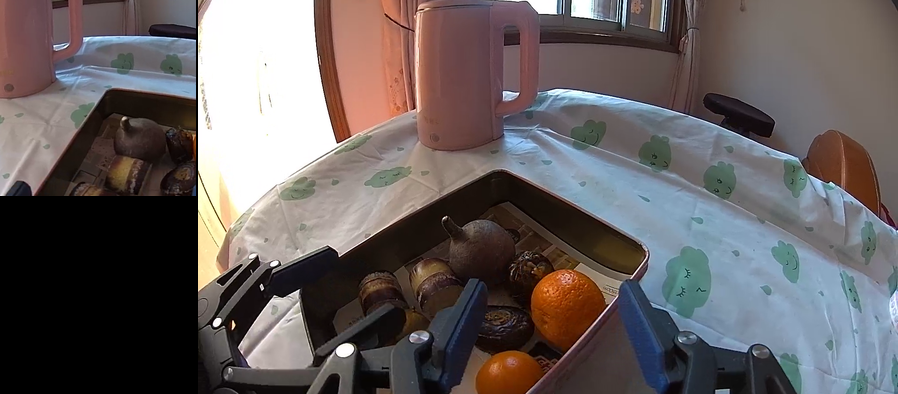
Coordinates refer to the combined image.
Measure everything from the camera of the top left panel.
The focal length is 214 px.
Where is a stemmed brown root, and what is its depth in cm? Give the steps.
Position in the image: (140, 139)
Edges: (116, 132), (166, 145)
Apparent span = √((166 − 116)² + (145 − 132)²) = 52 px
Real span ≈ 4.5 cm
Depth = focal length × real span ÷ apparent span = 214 × 4.5 ÷ 52 = 18.5 cm
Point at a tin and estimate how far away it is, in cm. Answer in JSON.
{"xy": [166, 104], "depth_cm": 23.7}
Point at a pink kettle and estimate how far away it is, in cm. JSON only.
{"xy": [26, 32], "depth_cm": 29.4}
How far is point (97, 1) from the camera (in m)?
1.665
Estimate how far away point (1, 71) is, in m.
0.304
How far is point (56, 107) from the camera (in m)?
0.297
